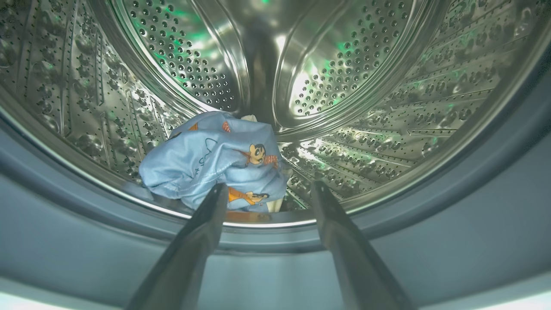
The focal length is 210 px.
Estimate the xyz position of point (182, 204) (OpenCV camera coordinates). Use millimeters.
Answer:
(-85, 50, 193)

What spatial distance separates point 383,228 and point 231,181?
0.419 ft

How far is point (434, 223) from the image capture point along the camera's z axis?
0.411 feet

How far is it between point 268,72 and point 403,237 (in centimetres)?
31.3

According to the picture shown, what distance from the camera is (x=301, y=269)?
0.165 meters

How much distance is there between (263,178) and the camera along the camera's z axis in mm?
210

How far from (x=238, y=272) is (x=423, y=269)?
126mm

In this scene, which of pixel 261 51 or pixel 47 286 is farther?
pixel 261 51

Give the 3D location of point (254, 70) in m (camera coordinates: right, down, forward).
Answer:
(-0.036, -0.137, 0.361)

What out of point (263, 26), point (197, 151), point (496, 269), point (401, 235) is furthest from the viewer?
point (263, 26)

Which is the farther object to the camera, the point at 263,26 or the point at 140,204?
the point at 263,26

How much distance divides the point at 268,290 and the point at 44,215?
0.153 m

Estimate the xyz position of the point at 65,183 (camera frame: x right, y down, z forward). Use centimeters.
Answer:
(-14.7, 2.3, 14.1)

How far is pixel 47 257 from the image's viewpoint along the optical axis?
11.4cm

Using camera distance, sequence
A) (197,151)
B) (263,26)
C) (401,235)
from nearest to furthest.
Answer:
1. (401,235)
2. (197,151)
3. (263,26)

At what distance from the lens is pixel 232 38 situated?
32.7 cm

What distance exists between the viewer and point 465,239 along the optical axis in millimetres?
107

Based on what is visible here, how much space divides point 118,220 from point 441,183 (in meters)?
0.229

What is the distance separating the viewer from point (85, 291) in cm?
12.0

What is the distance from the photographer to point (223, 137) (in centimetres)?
19.2

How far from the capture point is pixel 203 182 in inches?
7.12

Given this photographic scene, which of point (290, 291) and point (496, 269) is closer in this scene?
point (496, 269)

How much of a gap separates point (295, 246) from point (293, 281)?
2.9 cm
